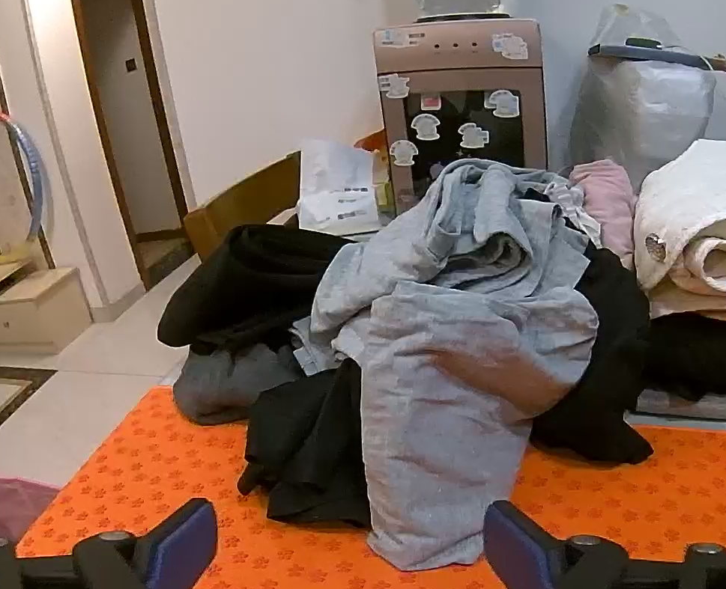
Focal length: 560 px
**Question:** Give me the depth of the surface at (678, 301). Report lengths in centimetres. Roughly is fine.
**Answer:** about 40cm

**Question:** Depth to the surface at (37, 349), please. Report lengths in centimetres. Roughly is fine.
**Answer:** about 281cm

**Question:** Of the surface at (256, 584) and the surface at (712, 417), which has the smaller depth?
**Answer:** the surface at (256, 584)

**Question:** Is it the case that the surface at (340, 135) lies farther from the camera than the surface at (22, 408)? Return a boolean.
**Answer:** false

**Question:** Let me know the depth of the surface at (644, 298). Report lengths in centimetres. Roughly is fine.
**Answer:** about 40cm

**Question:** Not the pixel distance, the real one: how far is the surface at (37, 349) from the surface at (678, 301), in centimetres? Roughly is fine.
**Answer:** about 322cm

